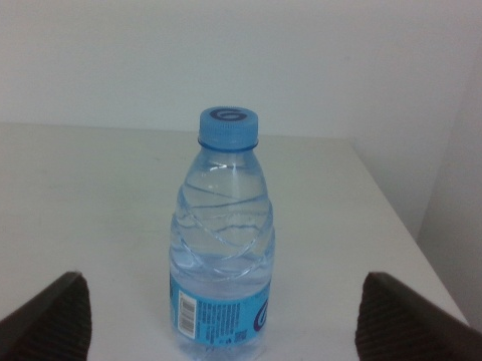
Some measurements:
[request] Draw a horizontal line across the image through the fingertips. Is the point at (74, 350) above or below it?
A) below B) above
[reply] A) below
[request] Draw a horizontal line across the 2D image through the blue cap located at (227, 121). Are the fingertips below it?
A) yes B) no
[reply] A) yes
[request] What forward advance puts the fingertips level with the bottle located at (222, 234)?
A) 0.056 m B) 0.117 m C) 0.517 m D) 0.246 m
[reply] B) 0.117 m
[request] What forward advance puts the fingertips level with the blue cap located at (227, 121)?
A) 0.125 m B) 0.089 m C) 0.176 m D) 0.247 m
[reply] A) 0.125 m
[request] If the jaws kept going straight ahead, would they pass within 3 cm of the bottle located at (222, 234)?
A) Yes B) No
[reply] B) No
